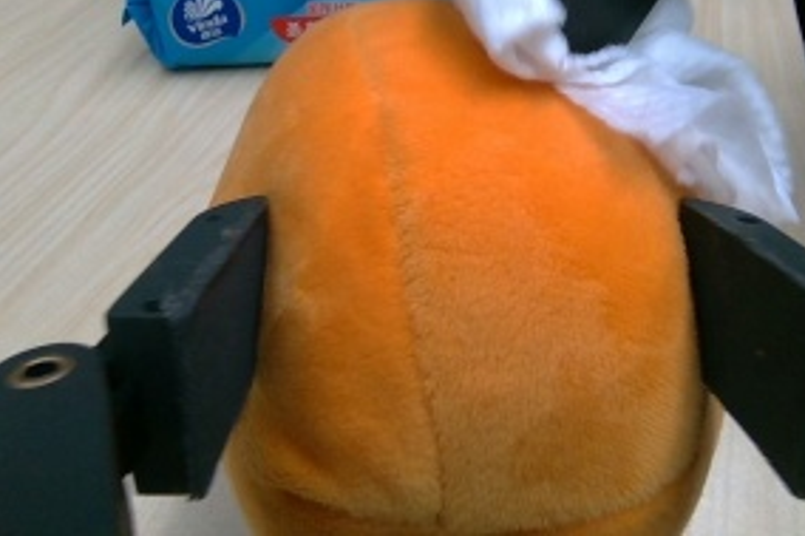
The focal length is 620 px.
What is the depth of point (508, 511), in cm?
7.5
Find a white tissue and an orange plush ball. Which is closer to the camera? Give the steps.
White tissue: at (670, 89), depth ≈ 10.5 cm
Orange plush ball: at (480, 401), depth ≈ 7.4 cm
Comparison: 7.4 < 10.5
Answer: orange plush ball
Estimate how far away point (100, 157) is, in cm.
27.5
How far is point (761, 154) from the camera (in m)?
0.104
